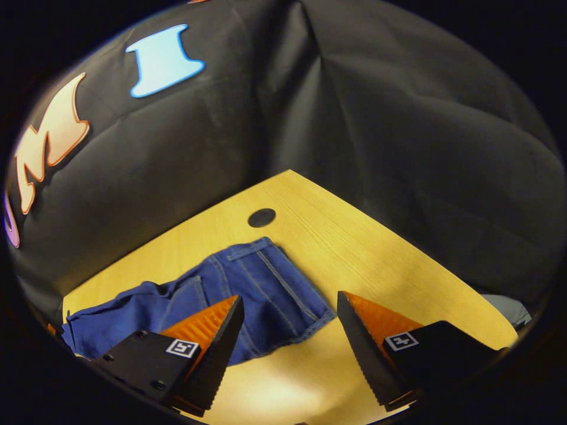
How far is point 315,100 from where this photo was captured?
44.6cm

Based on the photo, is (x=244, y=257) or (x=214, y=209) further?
(x=214, y=209)

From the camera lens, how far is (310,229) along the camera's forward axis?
0.307 m

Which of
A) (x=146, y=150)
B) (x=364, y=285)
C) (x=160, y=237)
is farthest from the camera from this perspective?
(x=160, y=237)

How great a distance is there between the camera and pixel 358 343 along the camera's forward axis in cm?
7.8

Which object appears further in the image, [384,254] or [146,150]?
[146,150]

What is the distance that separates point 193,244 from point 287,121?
421mm

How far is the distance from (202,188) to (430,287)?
513 mm

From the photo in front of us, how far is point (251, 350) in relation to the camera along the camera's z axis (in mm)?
146

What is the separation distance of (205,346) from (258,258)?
173 millimetres

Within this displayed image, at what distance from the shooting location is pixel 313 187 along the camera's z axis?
409 millimetres

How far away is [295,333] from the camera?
15.4 centimetres

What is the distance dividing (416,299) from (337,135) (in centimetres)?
52.1

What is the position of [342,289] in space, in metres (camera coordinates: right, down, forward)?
(0.072, 0.106, 0.206)

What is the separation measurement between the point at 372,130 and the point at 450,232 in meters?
0.390

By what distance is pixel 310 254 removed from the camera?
266 mm

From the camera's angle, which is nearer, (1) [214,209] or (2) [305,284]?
(2) [305,284]

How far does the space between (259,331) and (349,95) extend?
0.624 meters

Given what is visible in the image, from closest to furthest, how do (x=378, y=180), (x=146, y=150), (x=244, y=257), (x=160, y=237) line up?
(x=244, y=257)
(x=146, y=150)
(x=160, y=237)
(x=378, y=180)

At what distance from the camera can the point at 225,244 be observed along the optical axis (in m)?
0.329

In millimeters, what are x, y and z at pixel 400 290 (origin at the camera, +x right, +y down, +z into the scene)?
(141, 106, 179)

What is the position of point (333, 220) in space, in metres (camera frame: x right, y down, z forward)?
(0.085, 0.015, 0.311)

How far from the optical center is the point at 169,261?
1.064 feet
